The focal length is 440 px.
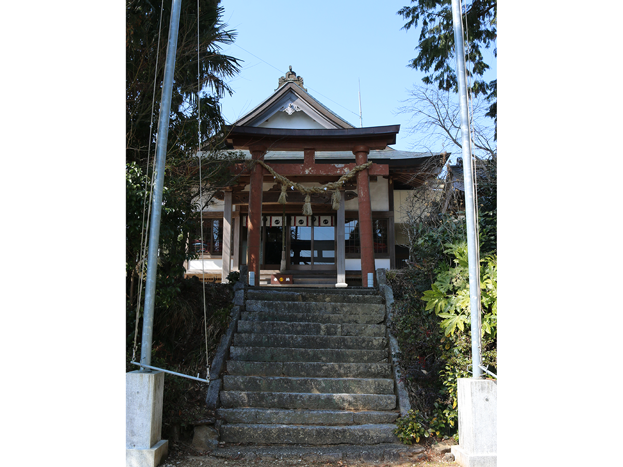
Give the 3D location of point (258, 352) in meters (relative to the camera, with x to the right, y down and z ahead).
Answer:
(-0.73, 1.65, 6.07)

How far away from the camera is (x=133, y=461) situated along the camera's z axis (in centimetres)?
408

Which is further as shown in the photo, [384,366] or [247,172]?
[247,172]

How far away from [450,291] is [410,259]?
2.51 metres

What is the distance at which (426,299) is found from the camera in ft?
18.4

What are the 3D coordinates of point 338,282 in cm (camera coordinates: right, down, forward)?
(72, 131, 1173)

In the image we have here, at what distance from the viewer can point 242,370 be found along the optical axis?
582 centimetres

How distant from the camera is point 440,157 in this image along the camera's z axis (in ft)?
31.0

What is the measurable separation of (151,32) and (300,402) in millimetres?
5679

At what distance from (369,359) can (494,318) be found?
1.93m

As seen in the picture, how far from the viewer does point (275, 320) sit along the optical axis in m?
6.83

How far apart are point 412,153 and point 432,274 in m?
6.71

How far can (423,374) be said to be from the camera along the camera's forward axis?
5457 mm

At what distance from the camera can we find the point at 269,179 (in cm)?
1196

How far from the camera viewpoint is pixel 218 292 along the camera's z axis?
288 inches

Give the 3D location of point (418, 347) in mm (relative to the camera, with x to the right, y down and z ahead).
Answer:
(1414, 1510, 5750)

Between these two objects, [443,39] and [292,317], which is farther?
[443,39]

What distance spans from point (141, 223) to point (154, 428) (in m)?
2.25

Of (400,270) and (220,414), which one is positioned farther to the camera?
(400,270)

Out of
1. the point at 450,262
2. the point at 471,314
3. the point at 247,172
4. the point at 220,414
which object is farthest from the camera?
the point at 247,172

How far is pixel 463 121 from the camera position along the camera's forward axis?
3992mm

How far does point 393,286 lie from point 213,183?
3.70m

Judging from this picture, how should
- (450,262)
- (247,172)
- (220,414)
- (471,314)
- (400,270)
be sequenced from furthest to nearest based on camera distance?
(247,172) > (400,270) > (450,262) > (220,414) > (471,314)
